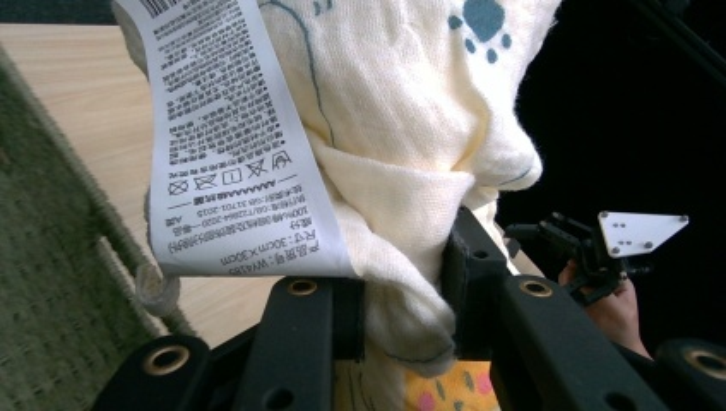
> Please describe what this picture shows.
A black gripper pinches a cream cloth with a printed paw mark and an attached white label covered in text, with a light wood-look surface and green textured material to the left and a hand near another black device with a white plate to the right.
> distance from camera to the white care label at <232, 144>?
7.9 centimetres
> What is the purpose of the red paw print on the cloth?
The paw print is blue-grey, not red; it appears decorative.
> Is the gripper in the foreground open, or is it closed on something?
The gripper is closed on a piece of cream-coloured fabric.
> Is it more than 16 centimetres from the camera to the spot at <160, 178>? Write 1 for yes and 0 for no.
0
